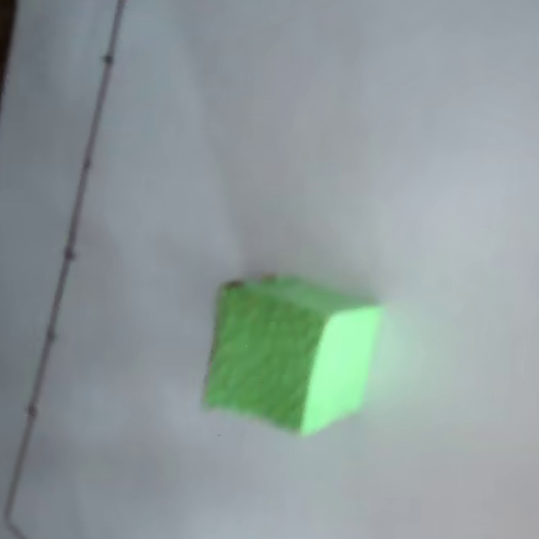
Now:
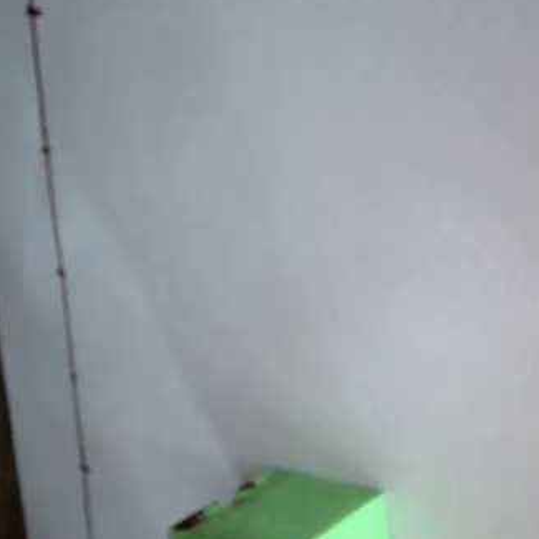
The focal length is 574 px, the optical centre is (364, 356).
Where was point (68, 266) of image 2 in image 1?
[119, 55]
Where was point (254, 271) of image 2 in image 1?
[323, 106]
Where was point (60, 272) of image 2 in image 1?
[107, 59]
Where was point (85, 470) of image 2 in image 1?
[69, 256]
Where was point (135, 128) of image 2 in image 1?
out of view
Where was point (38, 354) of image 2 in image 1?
[48, 132]
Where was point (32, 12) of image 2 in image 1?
out of view
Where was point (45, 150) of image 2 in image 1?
out of view
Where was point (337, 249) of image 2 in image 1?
[405, 105]
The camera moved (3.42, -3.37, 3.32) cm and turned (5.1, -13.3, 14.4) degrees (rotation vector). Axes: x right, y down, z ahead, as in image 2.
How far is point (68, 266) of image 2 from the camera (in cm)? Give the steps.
Match in image 1: (119, 55)
Lens distortion: small
Without the rotation = (119, 55) rotated by (-5.1, 13.3, -14.4) degrees = (217, 183)
Parallax in x = 217 − 68 = 149 px
Pixels from centre = 217 − 364 = -147 px
Depth = (focal length × move right − pixels from centre × move ahead) / parallax = (574 × 3.42 − (-147) × 3.32) / 149 = (1963.08 − (-488.04)) / 149 = 2451.12 / 149 = 16.5 cm
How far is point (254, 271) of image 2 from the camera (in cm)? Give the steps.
Match in image 1: (323, 106)
Lens distortion: small
Without the rotation = (323, 106) rotated by (-5.1, 13.3, -14.4) degrees = (402, 166)
Parallax in x = 402 − 254 = 148 px
Pixels from centre = 402 − 364 = 38 px
Depth = (focal length × move right − pixels from centre × move ahead) / parallax = (574 × 3.42 − 38 × 3.32) / 148 = (1963.08 − 126.16) / 148 = 1836.92 / 148 = 12.4 cm
